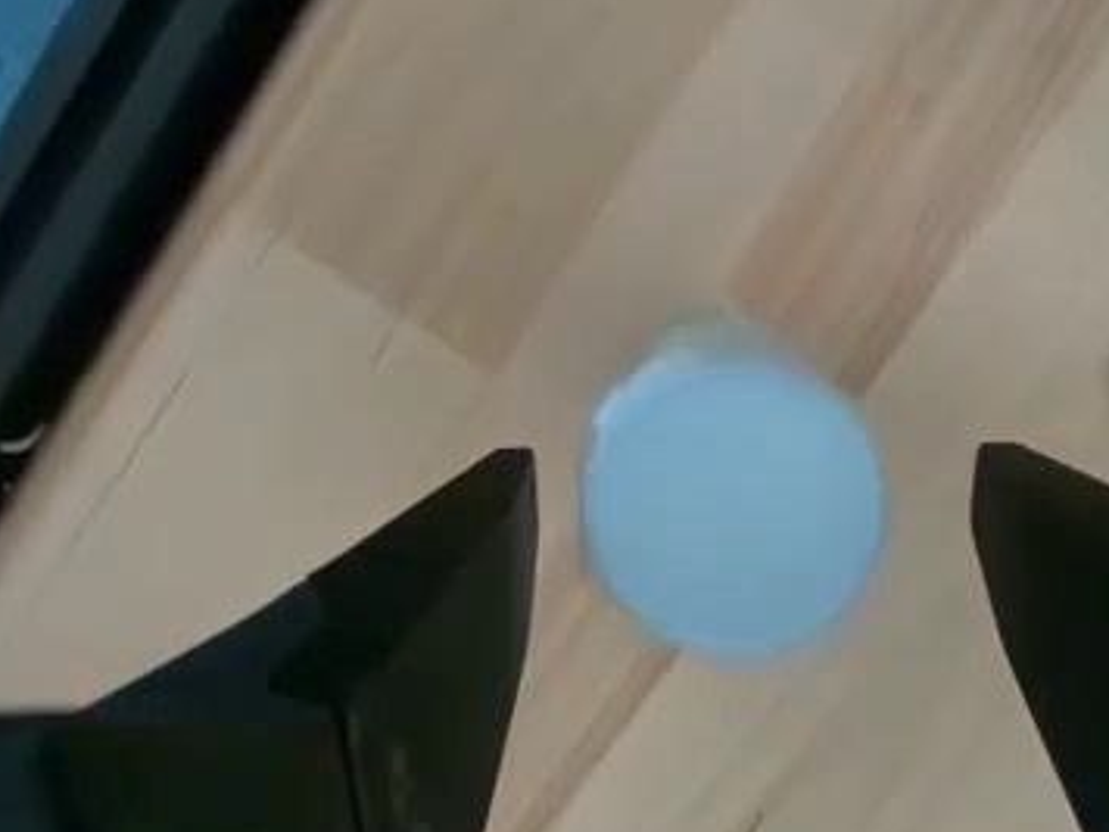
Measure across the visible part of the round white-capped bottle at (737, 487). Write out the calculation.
True size ≈ 2.6 cm
Endpoints: (638, 619), (820, 378)
Apparent size = √((820 − 638)² + (619 − 378)²) = 302 px
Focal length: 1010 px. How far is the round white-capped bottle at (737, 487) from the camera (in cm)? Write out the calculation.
Depth = focal length × true size / apparent size = 1010 × 2.6 / 302 = 8.7 cm
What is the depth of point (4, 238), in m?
0.143
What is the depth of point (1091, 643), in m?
0.083
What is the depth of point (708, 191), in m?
0.146
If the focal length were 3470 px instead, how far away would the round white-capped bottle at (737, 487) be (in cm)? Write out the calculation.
Depth = focal length × true size / apparent size = 3470 × 2.6 / 302 = 29.9 cm
